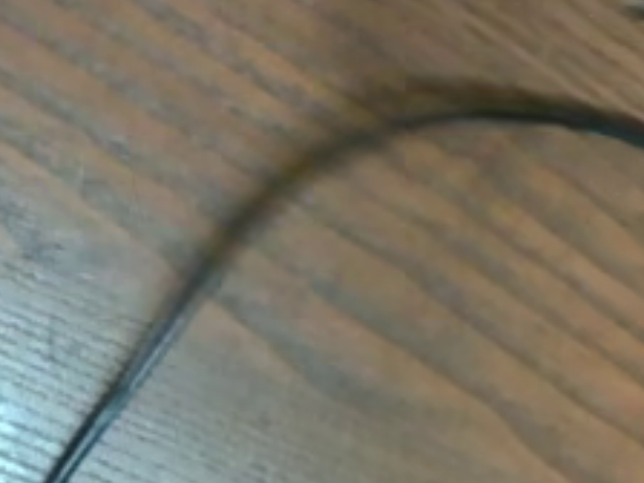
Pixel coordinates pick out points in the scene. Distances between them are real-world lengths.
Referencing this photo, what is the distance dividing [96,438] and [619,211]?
0.485 feet

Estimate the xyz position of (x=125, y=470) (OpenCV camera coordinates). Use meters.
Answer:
(-0.049, 0.058, 0.241)

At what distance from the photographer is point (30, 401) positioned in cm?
23.5

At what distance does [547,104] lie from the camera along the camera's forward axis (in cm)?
23.9

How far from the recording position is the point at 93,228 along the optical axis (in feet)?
0.758

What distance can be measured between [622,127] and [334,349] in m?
0.095

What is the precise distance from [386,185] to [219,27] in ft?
0.181

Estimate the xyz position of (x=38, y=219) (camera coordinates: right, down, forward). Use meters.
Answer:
(-0.066, -0.005, 0.229)

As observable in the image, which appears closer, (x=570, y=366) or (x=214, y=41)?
(x=214, y=41)

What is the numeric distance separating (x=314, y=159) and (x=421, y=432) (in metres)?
0.078

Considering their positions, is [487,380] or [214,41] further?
[487,380]

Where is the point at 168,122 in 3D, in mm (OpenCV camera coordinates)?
(-36, -28, 229)

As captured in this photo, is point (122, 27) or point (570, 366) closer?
point (122, 27)

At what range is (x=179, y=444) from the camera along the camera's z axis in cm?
24.1

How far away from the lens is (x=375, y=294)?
0.791 feet

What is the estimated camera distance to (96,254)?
23.2 cm

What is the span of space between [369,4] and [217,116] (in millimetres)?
46

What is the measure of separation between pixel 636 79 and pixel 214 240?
11.7 cm

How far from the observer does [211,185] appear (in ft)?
0.763

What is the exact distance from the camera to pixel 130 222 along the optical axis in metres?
0.232

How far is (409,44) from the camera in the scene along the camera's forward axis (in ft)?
0.764
